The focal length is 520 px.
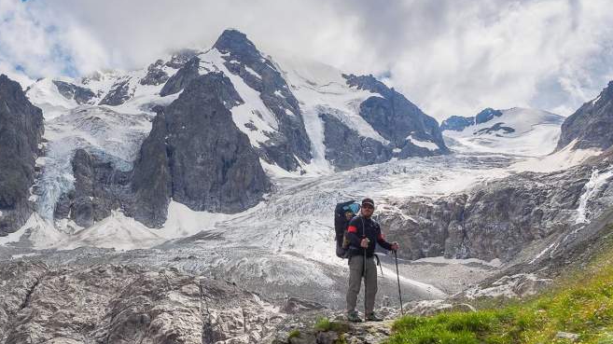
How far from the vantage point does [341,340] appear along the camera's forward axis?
11.5 metres

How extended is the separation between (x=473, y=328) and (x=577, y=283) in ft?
12.7

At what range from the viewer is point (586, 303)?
10552mm

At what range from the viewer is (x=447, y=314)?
39.6 feet

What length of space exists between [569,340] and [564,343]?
13 cm

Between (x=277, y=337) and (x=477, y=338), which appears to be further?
(x=277, y=337)

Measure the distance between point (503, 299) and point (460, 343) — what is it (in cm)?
5325

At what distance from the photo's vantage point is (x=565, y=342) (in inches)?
341

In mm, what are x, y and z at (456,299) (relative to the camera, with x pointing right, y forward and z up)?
(22263, 81290, -19406)

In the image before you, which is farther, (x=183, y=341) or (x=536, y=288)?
(x=183, y=341)

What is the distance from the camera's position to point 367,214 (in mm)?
14880

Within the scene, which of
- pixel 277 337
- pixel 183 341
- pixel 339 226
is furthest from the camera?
pixel 183 341

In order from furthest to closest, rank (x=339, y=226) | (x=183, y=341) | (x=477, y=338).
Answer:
(x=183, y=341), (x=339, y=226), (x=477, y=338)

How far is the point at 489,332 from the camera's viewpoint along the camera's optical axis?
11.0 metres

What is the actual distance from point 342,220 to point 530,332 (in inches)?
230

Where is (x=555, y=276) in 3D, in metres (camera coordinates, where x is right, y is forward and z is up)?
(31.10, 69.96, -13.40)

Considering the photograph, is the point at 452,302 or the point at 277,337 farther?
the point at 452,302

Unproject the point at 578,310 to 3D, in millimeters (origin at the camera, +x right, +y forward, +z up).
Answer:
(4935, 10194, -2585)

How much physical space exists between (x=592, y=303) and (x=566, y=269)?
70829mm

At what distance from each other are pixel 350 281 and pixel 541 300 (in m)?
4.75

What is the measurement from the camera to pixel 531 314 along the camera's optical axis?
11622mm

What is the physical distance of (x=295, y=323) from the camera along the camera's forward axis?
6720cm

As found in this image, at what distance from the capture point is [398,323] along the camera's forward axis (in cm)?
1180
